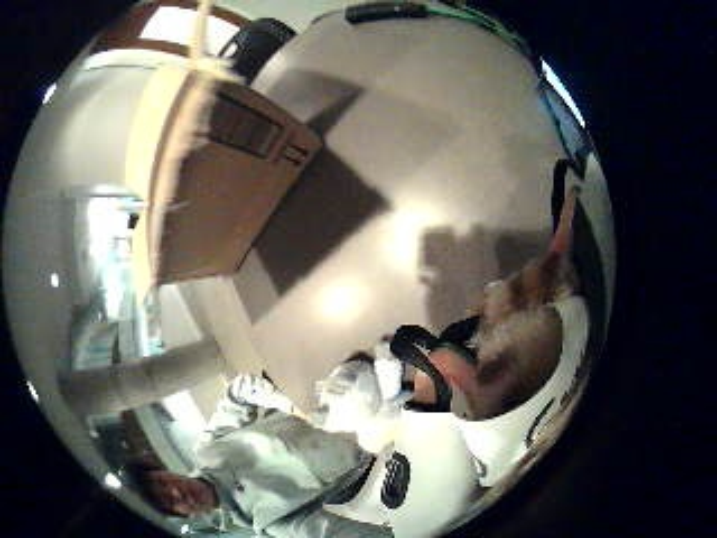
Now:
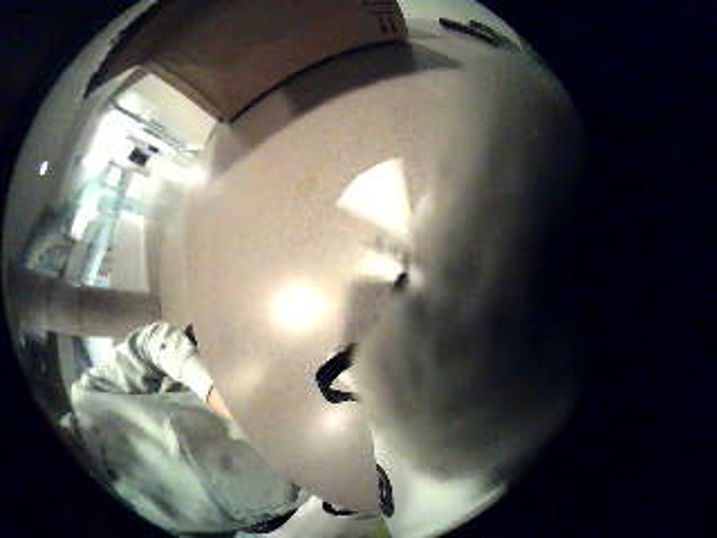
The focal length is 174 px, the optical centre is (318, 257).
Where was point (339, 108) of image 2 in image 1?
[299, 296]
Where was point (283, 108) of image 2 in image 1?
[267, 281]
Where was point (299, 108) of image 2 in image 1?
[277, 286]
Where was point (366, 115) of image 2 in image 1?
[313, 306]
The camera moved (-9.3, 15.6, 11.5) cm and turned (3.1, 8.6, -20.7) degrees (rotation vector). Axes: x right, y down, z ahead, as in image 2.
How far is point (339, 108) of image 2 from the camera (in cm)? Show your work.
Match in image 1: (299, 296)
Lens distortion: too large to triangulate
Depth by eye ≈ 10.3 cm
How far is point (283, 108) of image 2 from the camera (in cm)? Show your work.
Match in image 1: (267, 281)
Lens distortion: too large to triangulate
Depth by eye ≈ 13.1 cm
